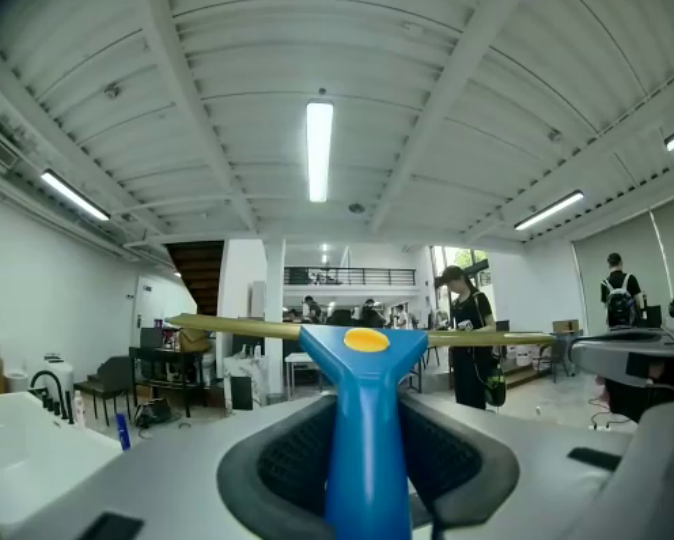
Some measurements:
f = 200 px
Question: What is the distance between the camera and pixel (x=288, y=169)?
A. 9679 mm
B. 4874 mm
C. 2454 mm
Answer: C

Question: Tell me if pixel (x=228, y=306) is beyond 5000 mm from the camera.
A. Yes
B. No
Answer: B

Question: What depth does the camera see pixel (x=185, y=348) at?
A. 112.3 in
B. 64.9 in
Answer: A

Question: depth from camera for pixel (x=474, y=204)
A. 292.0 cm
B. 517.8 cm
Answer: A

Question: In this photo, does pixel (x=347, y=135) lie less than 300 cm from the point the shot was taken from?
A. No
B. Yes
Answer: B

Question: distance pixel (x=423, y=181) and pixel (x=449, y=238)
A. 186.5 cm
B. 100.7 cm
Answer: A

